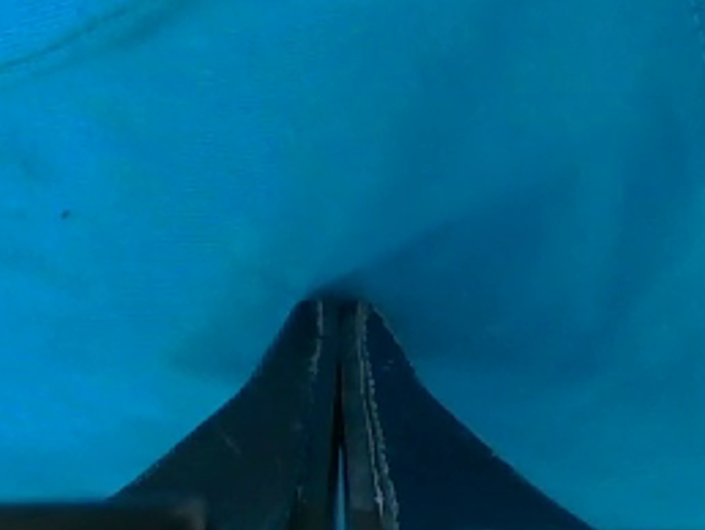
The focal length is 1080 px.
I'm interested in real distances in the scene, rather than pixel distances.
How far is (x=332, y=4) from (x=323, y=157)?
20 mm

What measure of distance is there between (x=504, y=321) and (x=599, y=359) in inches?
0.55

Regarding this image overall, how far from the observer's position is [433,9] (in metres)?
0.131

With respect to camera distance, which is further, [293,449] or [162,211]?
[162,211]

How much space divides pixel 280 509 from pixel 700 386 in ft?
0.281

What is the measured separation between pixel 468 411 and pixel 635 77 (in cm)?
5.2

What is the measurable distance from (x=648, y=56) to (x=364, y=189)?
0.130ft

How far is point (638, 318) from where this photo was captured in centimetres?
14.4

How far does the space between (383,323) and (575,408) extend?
3.2 centimetres

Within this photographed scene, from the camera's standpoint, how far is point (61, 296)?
0.153 meters

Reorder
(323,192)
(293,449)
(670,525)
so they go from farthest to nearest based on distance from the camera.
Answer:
(323,192) > (293,449) > (670,525)

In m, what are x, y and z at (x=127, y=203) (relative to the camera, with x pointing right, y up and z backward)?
(-0.031, 0.008, -0.146)

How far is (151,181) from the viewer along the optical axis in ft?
0.473

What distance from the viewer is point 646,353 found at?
0.478 feet

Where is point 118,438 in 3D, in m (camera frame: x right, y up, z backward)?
(-0.035, -0.026, -0.163)

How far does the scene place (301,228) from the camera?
0.476 feet

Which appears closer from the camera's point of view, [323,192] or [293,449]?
[293,449]

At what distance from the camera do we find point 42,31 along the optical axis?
0.444ft

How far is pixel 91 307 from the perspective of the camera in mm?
154

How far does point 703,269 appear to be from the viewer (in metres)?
0.140

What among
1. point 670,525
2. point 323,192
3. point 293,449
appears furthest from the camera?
point 323,192

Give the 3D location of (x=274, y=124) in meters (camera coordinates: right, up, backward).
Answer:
(-0.010, 0.018, -0.139)
